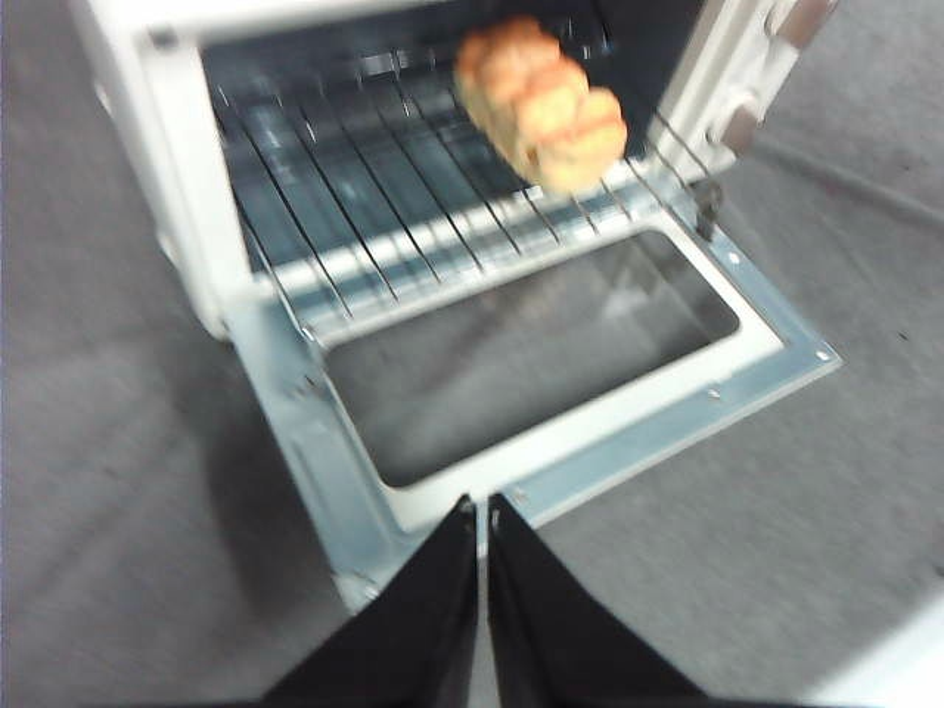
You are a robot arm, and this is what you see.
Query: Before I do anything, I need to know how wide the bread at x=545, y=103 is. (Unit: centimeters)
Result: ~5.9 centimeters
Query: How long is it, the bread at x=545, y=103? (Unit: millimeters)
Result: ~104 millimeters
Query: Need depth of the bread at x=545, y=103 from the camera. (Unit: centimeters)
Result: ~33.3 centimeters
